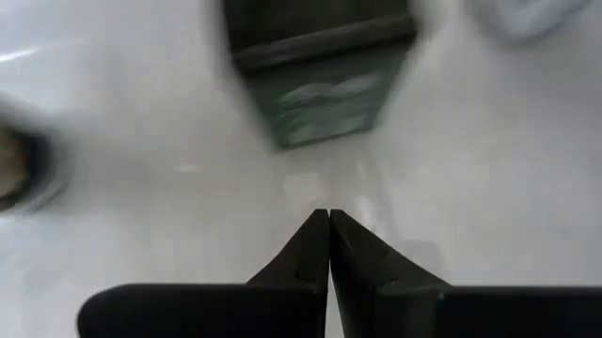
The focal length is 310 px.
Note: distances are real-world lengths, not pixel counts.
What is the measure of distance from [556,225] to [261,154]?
150 mm

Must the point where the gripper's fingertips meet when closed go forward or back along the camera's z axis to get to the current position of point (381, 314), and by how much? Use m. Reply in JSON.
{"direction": "back", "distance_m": 0.053}

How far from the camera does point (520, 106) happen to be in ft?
0.513

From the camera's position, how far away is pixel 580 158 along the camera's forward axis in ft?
0.494

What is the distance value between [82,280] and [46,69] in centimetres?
12.5

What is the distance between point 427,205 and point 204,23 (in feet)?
0.522

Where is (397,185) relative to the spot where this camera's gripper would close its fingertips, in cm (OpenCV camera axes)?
(3.8, -1.2, 4.5)

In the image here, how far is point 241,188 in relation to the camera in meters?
0.160

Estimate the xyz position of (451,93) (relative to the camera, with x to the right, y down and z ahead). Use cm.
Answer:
(7.8, -4.1, 16.0)

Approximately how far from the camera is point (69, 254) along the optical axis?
160 millimetres

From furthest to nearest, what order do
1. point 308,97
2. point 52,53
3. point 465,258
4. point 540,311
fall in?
point 52,53 > point 465,258 > point 308,97 > point 540,311

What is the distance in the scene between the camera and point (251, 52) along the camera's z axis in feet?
0.266

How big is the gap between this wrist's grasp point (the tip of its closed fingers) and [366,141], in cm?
6.5

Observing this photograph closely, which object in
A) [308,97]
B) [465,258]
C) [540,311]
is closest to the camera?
[540,311]

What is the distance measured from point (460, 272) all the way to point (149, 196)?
0.534ft

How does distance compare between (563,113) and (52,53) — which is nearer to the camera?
(563,113)

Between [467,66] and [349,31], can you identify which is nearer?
[349,31]

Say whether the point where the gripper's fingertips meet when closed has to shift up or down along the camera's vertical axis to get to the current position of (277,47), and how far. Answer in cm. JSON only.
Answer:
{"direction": "up", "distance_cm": 5.2}

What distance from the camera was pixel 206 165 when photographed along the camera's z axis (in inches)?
6.40

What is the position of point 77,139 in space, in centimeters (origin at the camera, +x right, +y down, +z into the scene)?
(-12.7, -1.8, 17.0)

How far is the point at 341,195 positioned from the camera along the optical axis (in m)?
0.156

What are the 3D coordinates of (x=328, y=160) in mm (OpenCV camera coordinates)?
(13, -6, 159)

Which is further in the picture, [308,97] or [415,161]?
[415,161]

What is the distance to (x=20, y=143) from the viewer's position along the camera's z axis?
14.0 centimetres

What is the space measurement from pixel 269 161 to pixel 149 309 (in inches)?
5.07

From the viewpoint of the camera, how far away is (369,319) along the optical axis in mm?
63

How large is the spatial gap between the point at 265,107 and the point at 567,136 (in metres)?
0.154
